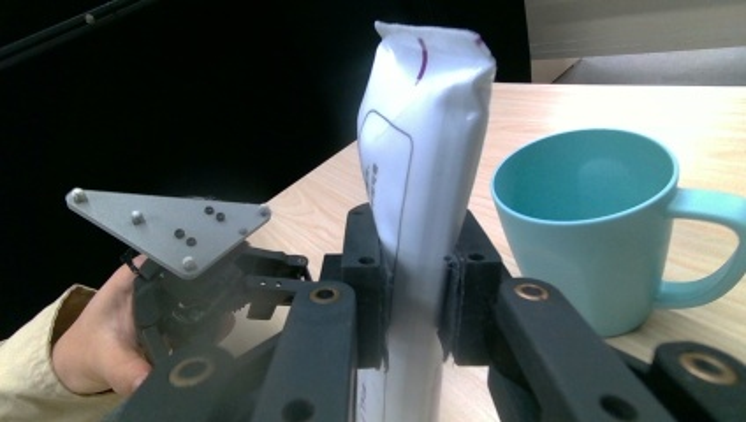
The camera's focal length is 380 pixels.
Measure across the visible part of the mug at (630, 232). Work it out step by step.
True size ≈ 10.7 cm
Edge pixels: (592, 128), (658, 306)
Size in the image = √((658 - 592)² + (306 - 128)²) = 190 px
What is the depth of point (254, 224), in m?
0.210
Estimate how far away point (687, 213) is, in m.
0.167
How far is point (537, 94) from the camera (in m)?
0.510
